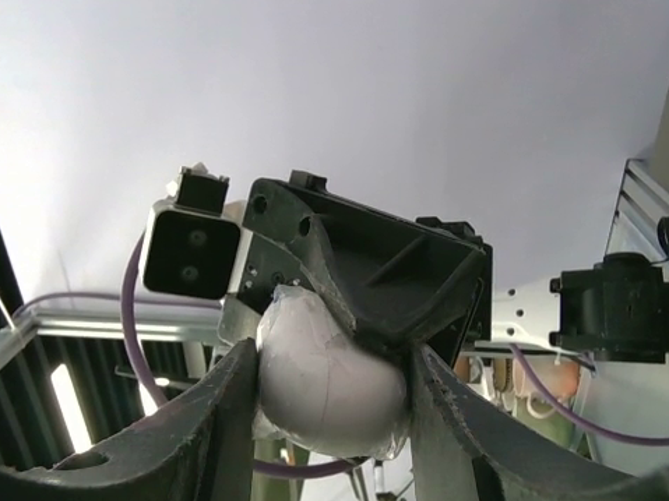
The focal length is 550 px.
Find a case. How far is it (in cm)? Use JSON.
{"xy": [327, 356], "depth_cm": 13.4}
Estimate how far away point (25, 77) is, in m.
0.723
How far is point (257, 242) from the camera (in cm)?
24.4
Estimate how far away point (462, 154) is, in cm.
72.8
